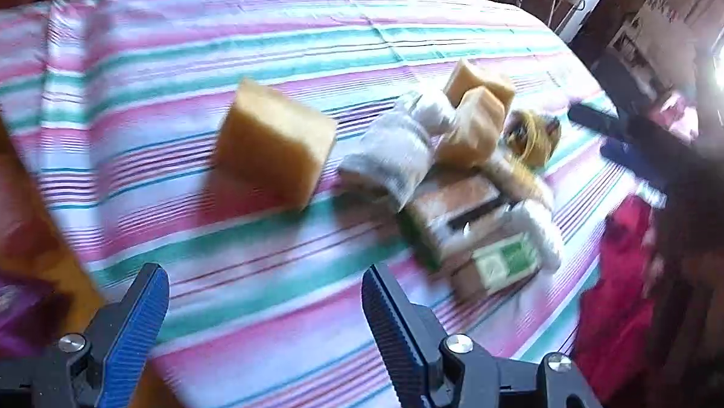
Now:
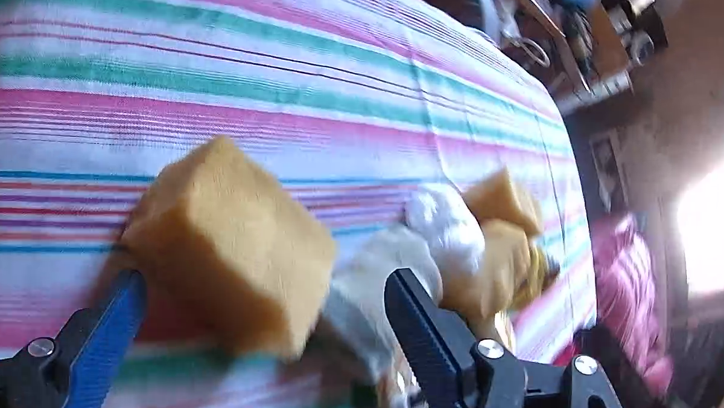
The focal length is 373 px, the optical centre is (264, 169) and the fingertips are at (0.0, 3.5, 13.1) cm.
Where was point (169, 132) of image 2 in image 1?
[222, 107]
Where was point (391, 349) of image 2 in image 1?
[404, 174]
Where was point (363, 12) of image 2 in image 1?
[324, 9]
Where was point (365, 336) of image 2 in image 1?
[378, 167]
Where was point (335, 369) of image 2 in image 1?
[381, 215]
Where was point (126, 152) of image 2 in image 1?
[201, 121]
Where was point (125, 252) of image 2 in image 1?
[217, 169]
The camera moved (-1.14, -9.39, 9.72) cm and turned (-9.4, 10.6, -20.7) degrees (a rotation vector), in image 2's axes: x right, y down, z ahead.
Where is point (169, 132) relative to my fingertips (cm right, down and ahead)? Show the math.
Match in image 1: (222, 107)
Lens distortion: small
Without the rotation = (222, 107) rotated by (9.4, -10.6, 20.7) degrees = (186, 15)
Shift in y = 15 − 132 = -117 px
Pixels from centre = 15 − 169 = -154 px
Depth = (focal length × move down − pixels from centre × move ahead) / shift = (373 × (-9.39) − (-154) × 9.72) / (-117) = (-3502.47 − (-1496.88)) / (-117) = -2005.59 / (-117) = 17.1 cm
Right of the camera = (x − centre x) × depth / focal length = (169 − 264) × 17.1 / 373 = -4.4 cm
Down from the camera = (y − centre y) × depth / focal length = (132 − 169) × 17.1 / 373 = -1.7 cm
Offset = (right, down, depth) − fingertips = (-4.4, -1.7, 17.1) − (0.0, 3.5, 13.1) = (-4.4, -5.2, 4.0) cm
Between the fingers? no
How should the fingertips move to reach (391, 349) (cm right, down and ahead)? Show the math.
Match in image 1: (404, 174)
Lens distortion: too large to triangulate
Depth ≈ 15.0 cm
Right of the camera ≈ 5.8 cm
Down from the camera ≈ 8.3 cm
Offset = (right, down, depth) − fingertips = (5.8, 8.3, 15.0) − (0.0, 3.5, 13.1) = (5.8, 4.8, 1.9) cm
Between the fingers? no
